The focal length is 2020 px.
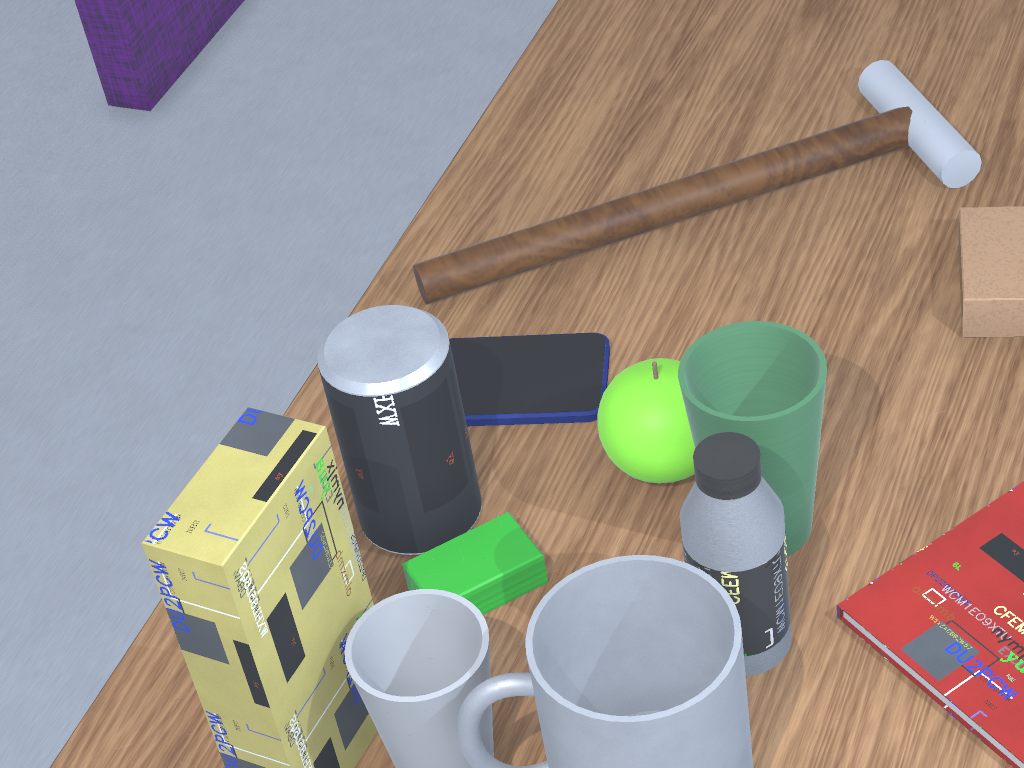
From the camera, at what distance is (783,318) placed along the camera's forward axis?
115.6cm

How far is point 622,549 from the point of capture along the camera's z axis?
104.1 centimetres

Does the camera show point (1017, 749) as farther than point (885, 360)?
No

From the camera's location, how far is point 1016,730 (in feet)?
3.000

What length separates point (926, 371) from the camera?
1.108m

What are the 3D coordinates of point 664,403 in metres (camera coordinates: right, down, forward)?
(0.078, 0.010, 1.032)

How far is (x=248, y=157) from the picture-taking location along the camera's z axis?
258.3 centimetres

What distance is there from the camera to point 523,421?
1.116m

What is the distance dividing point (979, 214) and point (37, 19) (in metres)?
2.037

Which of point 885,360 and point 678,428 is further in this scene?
point 885,360

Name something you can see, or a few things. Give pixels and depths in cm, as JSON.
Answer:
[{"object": "can", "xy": [401, 427], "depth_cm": 99.1}, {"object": "cup", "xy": [762, 386], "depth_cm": 101.3}]

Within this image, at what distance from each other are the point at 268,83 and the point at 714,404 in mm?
1794

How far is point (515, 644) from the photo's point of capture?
1004mm

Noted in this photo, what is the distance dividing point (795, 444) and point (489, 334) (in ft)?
0.885

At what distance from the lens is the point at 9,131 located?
2701 millimetres

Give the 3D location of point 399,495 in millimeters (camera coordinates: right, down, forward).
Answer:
(-57, 56, 1023)

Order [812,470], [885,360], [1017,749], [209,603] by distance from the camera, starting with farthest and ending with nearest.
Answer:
[885,360], [812,470], [1017,749], [209,603]

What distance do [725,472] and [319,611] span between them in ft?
0.622
